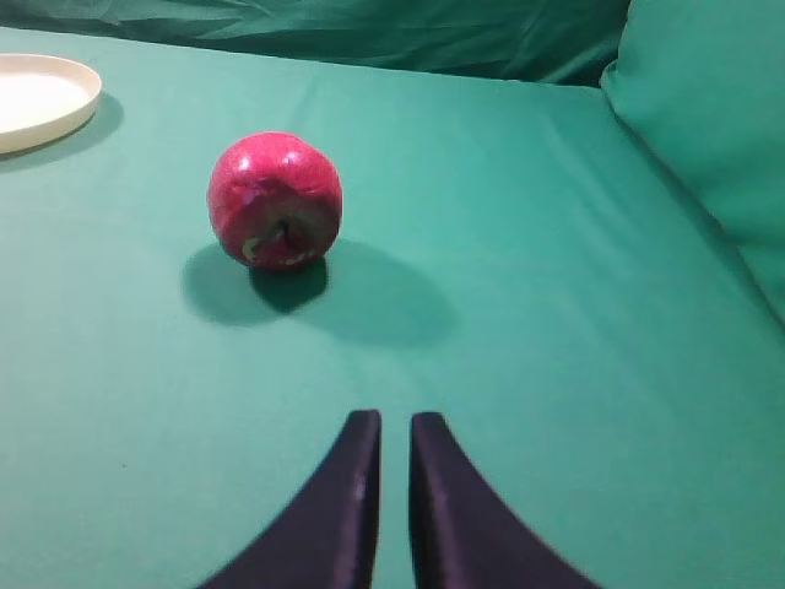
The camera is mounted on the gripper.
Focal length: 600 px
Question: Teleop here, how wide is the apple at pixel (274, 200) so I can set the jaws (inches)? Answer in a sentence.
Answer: The true width of the apple at pixel (274, 200) is 2.9 inches.

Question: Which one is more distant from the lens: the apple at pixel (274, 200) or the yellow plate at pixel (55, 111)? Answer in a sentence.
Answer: Of the apple at pixel (274, 200) and the yellow plate at pixel (55, 111), the one with the larger depth is the yellow plate.

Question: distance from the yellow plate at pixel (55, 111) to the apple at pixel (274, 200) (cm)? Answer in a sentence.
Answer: The distance separating the yellow plate at pixel (55, 111) and the apple at pixel (274, 200) is roughly 30.7 centimetres.

